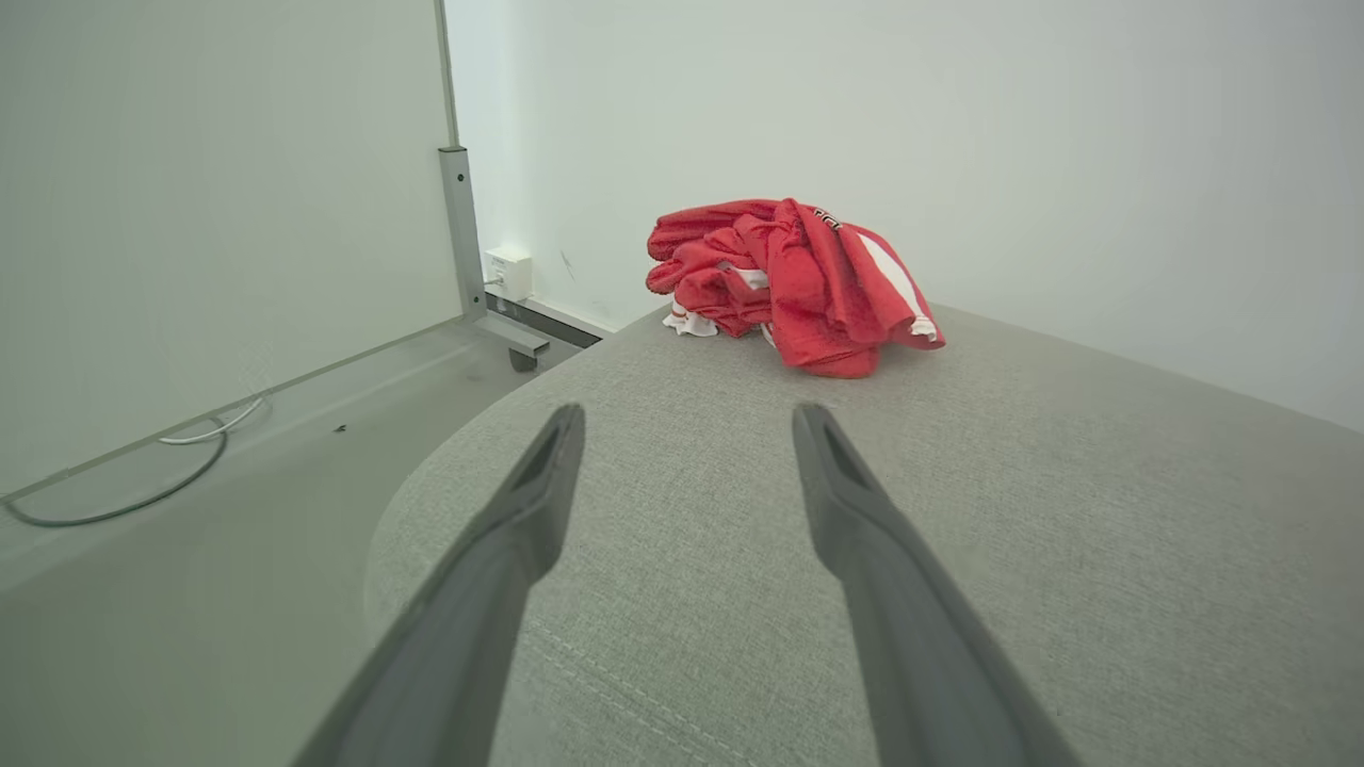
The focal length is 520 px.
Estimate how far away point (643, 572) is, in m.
0.248
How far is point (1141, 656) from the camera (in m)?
0.211
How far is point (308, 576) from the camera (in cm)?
62.4
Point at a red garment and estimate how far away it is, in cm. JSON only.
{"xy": [840, 302], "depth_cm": 33.0}
